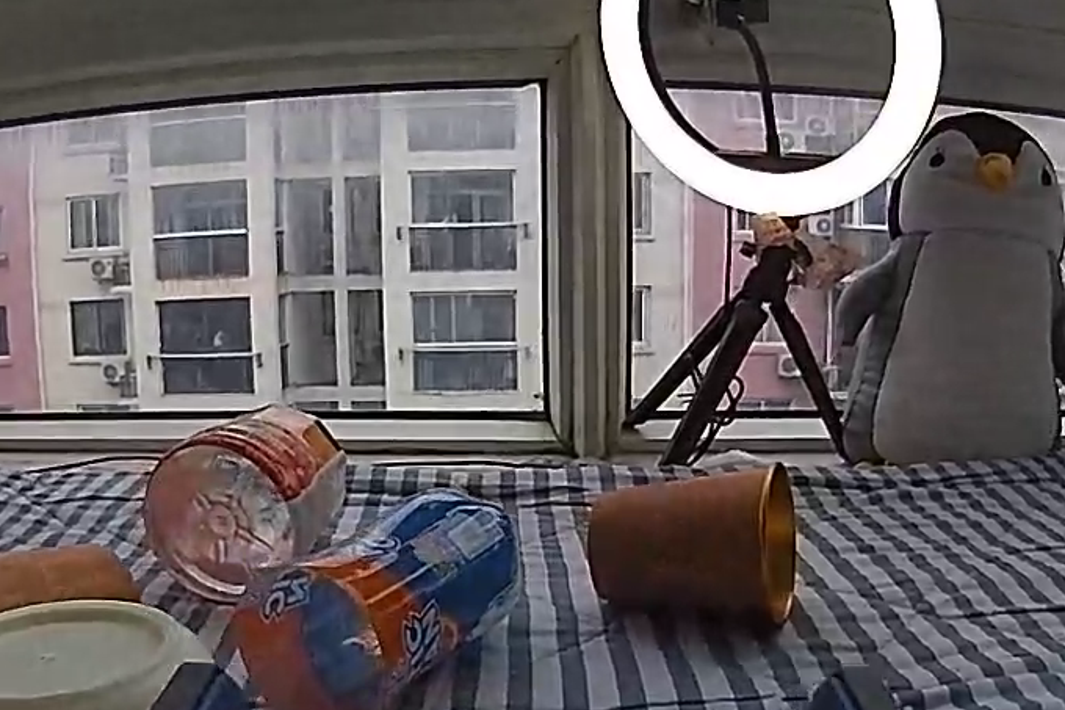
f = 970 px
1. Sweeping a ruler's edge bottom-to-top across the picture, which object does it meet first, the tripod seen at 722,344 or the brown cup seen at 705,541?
the brown cup
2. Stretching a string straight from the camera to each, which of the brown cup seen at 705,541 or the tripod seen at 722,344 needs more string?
the tripod
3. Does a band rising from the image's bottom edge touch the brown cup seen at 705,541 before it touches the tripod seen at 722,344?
yes
